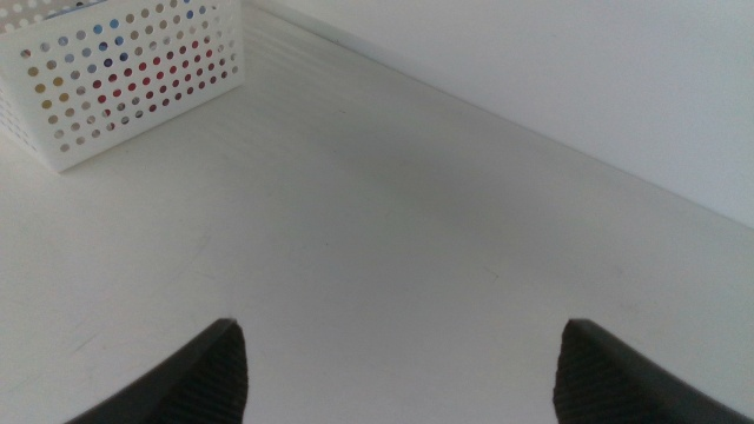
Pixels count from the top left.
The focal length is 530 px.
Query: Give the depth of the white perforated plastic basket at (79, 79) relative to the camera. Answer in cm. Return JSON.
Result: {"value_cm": 47.8}
